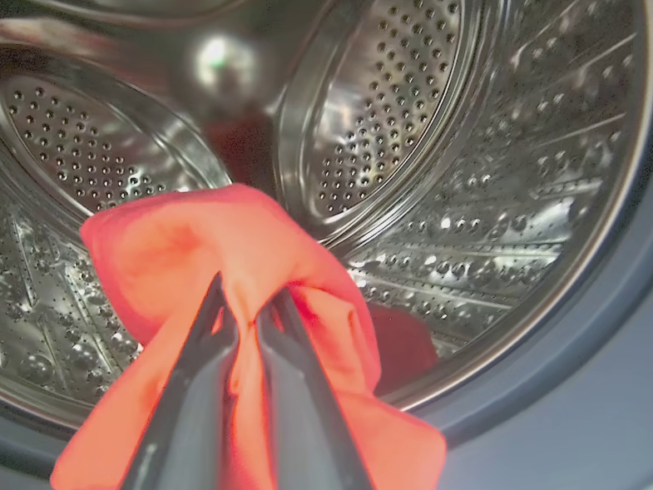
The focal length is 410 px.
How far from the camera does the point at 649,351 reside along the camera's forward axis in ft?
0.562

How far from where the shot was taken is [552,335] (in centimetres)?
21.9

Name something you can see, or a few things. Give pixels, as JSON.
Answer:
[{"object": "red clothes", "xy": [191, 249]}, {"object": "steel drum", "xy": [60, 143]}]

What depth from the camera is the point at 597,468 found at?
17.6 cm

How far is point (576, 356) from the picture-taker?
0.202 m

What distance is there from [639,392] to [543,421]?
4.6 centimetres

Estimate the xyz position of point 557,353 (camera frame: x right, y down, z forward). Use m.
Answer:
(0.109, 0.052, 0.212)

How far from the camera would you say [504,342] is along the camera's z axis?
0.248m

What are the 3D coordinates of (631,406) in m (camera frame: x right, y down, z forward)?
(0.117, 0.063, 0.173)

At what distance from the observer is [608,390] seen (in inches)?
7.23

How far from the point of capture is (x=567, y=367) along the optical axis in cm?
20.4

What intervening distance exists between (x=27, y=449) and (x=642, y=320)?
0.928ft

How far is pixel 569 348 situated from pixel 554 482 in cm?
5.9

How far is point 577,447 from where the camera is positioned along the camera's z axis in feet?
0.613
